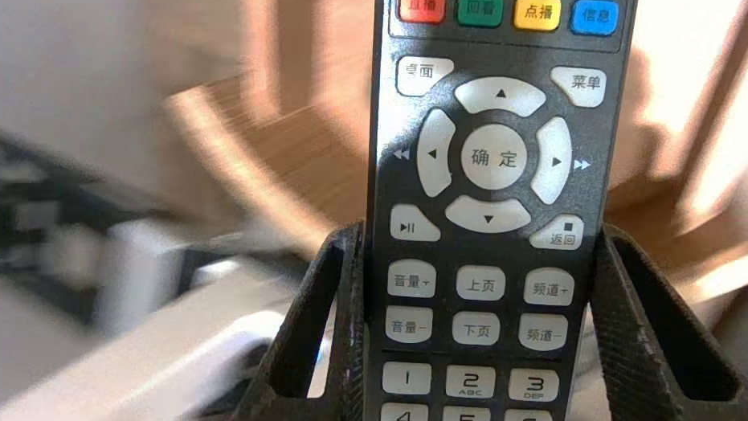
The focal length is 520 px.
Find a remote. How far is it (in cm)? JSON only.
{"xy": [504, 22], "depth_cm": 10.0}
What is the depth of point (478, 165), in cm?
10.7
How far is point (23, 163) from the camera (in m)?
0.510
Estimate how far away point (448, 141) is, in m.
0.107
